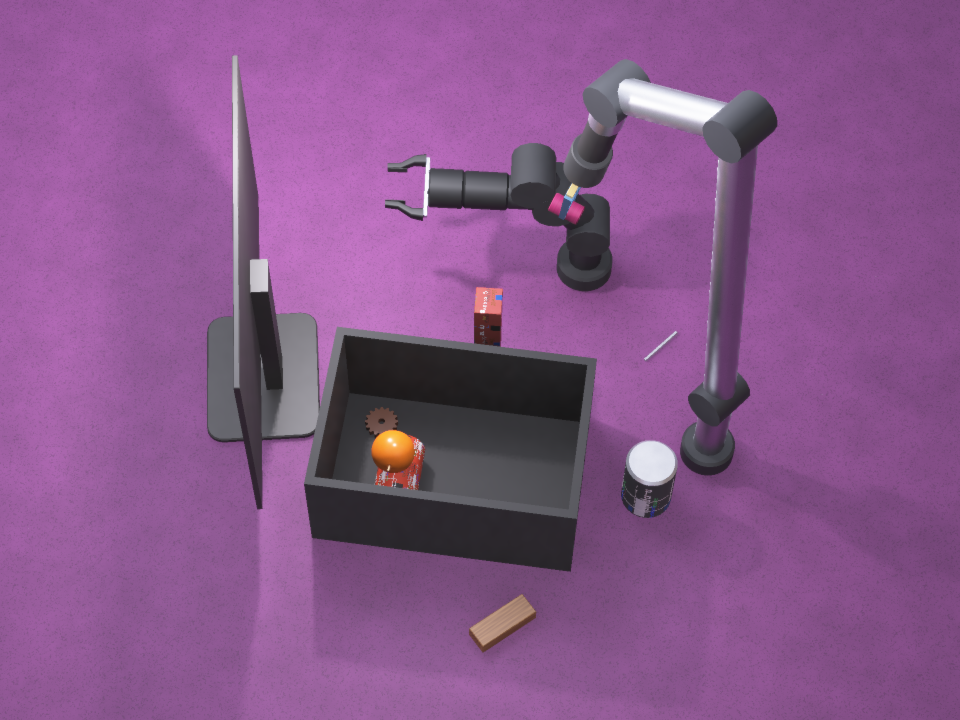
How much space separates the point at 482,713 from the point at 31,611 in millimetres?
660

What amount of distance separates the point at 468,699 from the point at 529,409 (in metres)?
0.463

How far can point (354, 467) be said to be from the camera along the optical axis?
2.906 m

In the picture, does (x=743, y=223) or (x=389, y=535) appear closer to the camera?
(x=743, y=223)

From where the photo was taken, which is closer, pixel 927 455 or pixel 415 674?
pixel 415 674

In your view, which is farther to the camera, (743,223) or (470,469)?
(470,469)

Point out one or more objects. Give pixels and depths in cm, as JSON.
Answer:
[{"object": "can", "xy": [649, 478], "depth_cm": 278.0}, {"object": "cylinder", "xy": [572, 211], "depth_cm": 275.4}]

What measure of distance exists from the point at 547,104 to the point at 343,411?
68.7 centimetres

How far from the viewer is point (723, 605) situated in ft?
9.181

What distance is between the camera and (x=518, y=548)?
2782 mm

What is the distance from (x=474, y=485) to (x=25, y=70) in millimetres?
1094

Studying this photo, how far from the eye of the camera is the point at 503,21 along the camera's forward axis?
336.3 cm

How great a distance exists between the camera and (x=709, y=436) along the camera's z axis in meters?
2.837

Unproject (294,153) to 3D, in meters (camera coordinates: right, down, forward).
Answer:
(-0.305, -0.340, 3.212)

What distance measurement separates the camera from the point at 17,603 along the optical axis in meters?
2.791

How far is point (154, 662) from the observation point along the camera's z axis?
2746 millimetres

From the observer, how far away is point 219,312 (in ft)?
10.005

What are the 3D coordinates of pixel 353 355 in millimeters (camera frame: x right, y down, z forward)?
(-186, -7, 2876)
